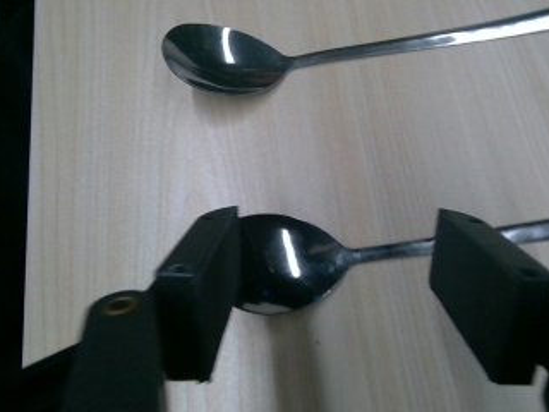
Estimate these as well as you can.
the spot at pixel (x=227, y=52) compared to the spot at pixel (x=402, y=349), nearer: the spot at pixel (x=402, y=349)
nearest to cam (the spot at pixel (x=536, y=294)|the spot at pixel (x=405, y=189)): the spot at pixel (x=536, y=294)
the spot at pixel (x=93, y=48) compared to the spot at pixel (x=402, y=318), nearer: the spot at pixel (x=402, y=318)
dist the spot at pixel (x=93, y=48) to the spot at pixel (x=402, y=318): 7.1 inches
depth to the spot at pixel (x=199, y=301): 2.7 inches
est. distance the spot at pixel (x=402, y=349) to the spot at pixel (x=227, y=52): 5.4 inches
